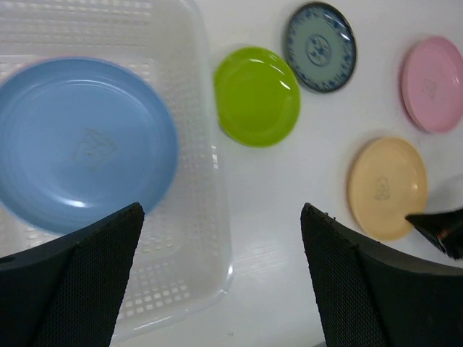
Should the end effector go left or right so it's aligned with the small dark teal patterned plate @ [320, 45]?
Answer: Right.
Looking at the gripper, is the lime green plate @ [257, 97] off to its left or its right?
Answer: Right.
Say the depth of the lime green plate @ [257, 97].
Answer: About 44.1 cm.
How far away along the pointing direction is the plastic bin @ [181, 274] from the gripper fingertips?
Answer: About 4.9 cm.
gripper to the plastic bin: go left or go right?
Answer: Left.
Estimate the camera's range to the small dark teal patterned plate @ [320, 45].
Answer: About 48.8 cm.
